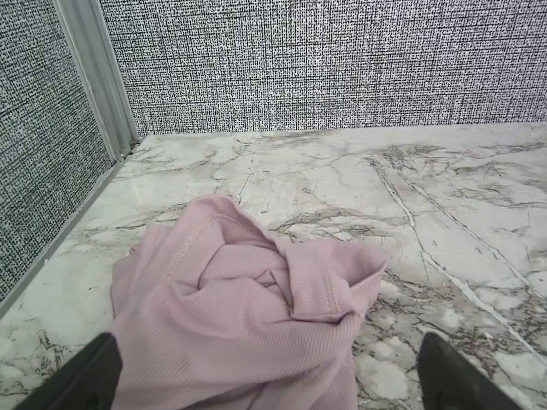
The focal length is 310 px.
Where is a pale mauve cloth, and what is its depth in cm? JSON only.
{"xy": [240, 309], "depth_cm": 17.3}
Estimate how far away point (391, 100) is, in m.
0.487
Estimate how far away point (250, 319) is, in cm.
17.2
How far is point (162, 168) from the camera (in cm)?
40.9
